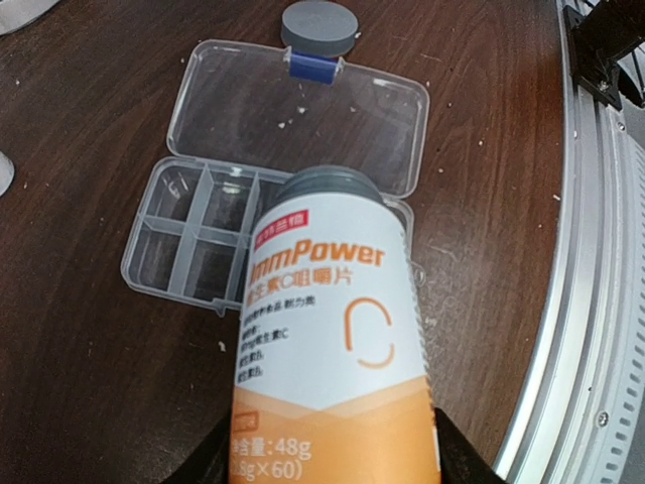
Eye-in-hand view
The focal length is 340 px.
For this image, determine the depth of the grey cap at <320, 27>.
That's 18.7 centimetres.
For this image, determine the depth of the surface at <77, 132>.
That's 16.2 centimetres.
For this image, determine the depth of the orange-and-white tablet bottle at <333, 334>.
That's 6.7 centimetres.
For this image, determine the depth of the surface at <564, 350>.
That's 16.7 centimetres.
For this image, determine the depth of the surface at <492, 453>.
That's 14.6 centimetres.
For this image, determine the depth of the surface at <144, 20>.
That's 19.5 centimetres.
